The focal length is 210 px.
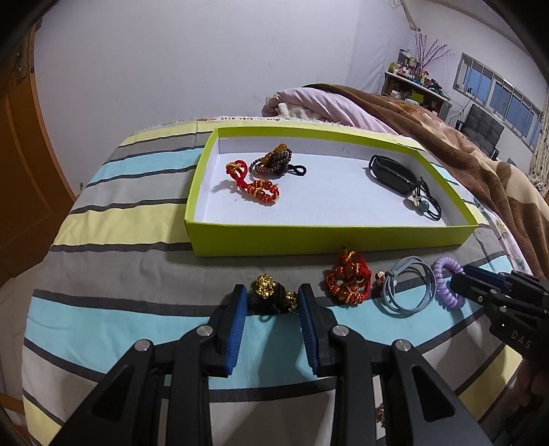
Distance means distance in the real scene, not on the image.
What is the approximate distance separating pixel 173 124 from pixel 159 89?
82.1 cm

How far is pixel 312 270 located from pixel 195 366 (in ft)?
0.32

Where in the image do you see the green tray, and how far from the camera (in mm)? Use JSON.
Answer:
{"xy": [329, 237], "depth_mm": 127}

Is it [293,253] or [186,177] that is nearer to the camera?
[293,253]

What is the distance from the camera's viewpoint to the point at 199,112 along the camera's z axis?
98.3 cm

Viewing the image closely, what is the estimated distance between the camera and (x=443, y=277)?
0.14m

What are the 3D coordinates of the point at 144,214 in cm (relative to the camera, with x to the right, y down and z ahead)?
(-11.0, -1.8, 15.9)

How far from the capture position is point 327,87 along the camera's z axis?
52.2 cm

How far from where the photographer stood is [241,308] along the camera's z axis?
3.98 inches

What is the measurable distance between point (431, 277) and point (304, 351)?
0.12 meters

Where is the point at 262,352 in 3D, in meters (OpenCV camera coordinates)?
(-0.004, 0.064, 0.102)

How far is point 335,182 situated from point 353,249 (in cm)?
8.9

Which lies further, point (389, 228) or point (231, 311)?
point (389, 228)

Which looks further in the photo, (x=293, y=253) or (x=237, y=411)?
(x=293, y=253)

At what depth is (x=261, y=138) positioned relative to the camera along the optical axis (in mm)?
220

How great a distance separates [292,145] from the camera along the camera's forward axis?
22.9 cm

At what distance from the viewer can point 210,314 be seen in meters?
0.11

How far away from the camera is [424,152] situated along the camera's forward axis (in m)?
0.31
